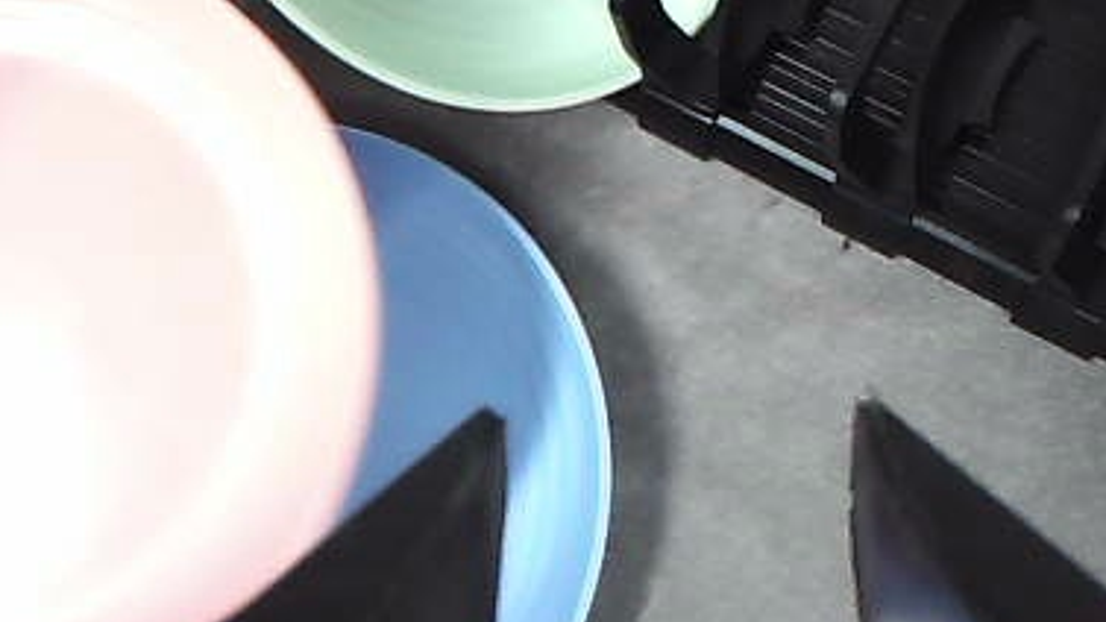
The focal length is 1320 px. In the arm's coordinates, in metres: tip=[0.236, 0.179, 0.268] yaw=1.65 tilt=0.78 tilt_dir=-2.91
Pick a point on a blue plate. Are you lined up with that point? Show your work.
Blue plate: at (482, 315)
Where the gripper would land if lowered straight down: (797, 603)
Error right in the image ≈ -0.085 m
Error up in the image ≈ 0.075 m
Image right, in the arm's axes = (cos(yaw), sin(yaw)) = (cos(1.65), sin(1.65)) = (-0.079, 0.997)
Image up, in the arm's axes = (-sin(yaw), cos(yaw)) = (-0.997, -0.079)
Move = error right × image right + error up × image up = -0.085 × (-0.079, 0.997) + 0.075 × (-0.997, -0.079) = (-0.068, -0.091) m
Goal = tip + move = (0.236, 0.179) + (-0.068, -0.091) = (0.168, 0.088) m
Length of the move = √((-0.068)² + (-0.091)²) = 0.114 m
Lined up (within 0.02 m)? 0.114 ≥ 0.02, so no
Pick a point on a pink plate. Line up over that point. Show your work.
Pink plate: at (45, 344)
Where the gripper would land if lowered straight down: (797, 603)
Error right in the image ≈ -0.161 m
Error up in the image ≈ 0.048 m
Image right, in the arm's axes = (cos(yaw), sin(yaw)) = (cos(1.65), sin(1.65)) = (-0.079, 0.997)
Image up, in the arm's axes = (-sin(yaw), cos(yaw)) = (-0.997, -0.079)
Move = error right × image right + error up × image up = -0.161 × (-0.079, 0.997) + 0.048 × (-0.997, -0.079) = (-0.035, -0.164) m
Goal = tip + move = (0.236, 0.179) + (-0.035, -0.164) = (0.201, 0.015) m
Length of the move = √((-0.035)² + (-0.164)²) = 0.168 m
Lined up before moving (within 0.02 m)? 0.168 ≥ 0.02, so no
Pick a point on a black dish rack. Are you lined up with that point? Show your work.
Black dish rack: at (1042, 107)
Where the gripper would land if lowered straight down: (797, 603)
Error right in the image ≈ 0.074 m
Error up in the image ≈ 0.133 m
Image right, in the arm's axes = (cos(yaw), sin(yaw)) = (cos(1.65), sin(1.65)) = (-0.079, 0.997)
Image up, in the arm's axes = (-sin(yaw), cos(yaw)) = (-0.997, -0.079)
Move = error right × image right + error up × image up = 0.074 × (-0.079, 0.997) + 0.133 × (-0.997, -0.079) = (-0.138, 0.063) m
Goal = tip + move = (0.236, 0.179) + (-0.138, 0.063) = (0.098, 0.242) m
Length of the move = √((-0.138)² + 0.063²) = 0.152 m
Lined up (within 0.02 m)? 0.152 ≥ 0.02, so no
